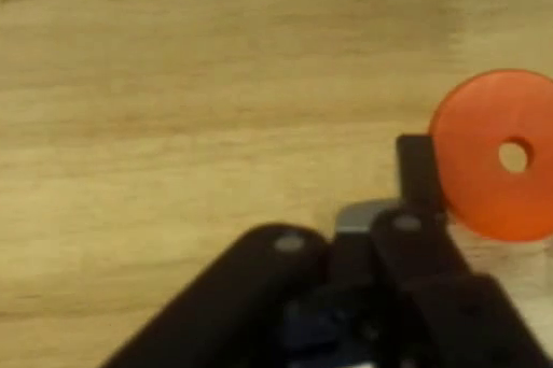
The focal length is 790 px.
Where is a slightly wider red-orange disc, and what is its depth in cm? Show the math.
Pixel: (511, 105)
Opposite edges: (501, 70), (535, 239)
Span in the image = √((535 - 501)² + (239 - 70)²) = 172 px
Physical span ≈ 3.5 cm
Distance = focal length · physical span / span in the image = 790 · 3.5 / 172 = 16.1 cm
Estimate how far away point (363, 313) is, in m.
0.118
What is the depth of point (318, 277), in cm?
11.5
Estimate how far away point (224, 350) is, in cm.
9.5
